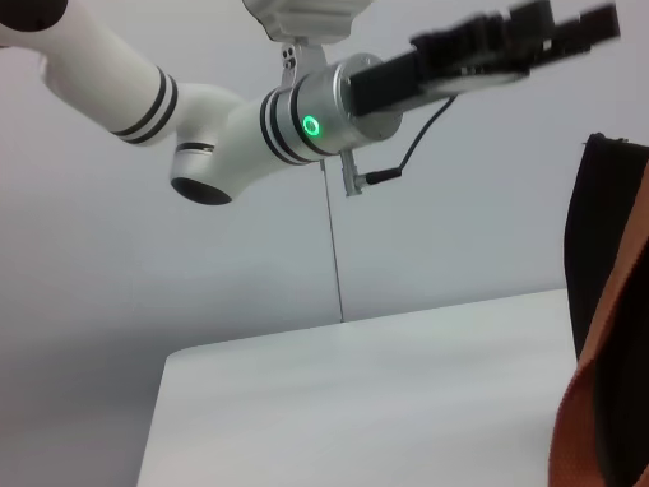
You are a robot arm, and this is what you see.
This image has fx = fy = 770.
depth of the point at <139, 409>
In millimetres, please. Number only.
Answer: 885
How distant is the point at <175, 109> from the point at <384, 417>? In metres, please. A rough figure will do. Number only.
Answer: 0.31
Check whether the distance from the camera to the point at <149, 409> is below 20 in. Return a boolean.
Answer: False
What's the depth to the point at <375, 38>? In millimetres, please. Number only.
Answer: 863
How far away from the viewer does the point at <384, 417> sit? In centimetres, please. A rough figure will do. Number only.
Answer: 66
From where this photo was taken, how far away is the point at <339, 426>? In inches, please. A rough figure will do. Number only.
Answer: 26
